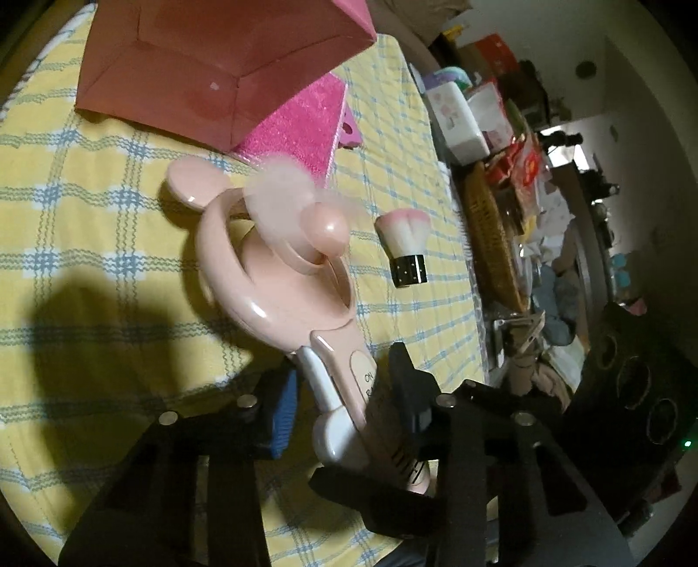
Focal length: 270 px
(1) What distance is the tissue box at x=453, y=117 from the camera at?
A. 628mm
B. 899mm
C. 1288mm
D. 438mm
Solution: D
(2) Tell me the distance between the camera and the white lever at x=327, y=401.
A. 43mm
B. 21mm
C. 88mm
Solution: C
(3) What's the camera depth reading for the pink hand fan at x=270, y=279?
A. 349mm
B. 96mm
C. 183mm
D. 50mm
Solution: B
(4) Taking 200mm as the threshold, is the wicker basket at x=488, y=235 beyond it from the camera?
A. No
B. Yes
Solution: B
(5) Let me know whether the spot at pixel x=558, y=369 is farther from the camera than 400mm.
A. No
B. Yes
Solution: B
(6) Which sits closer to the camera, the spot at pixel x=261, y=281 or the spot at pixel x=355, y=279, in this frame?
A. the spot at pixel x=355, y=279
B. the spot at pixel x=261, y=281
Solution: B
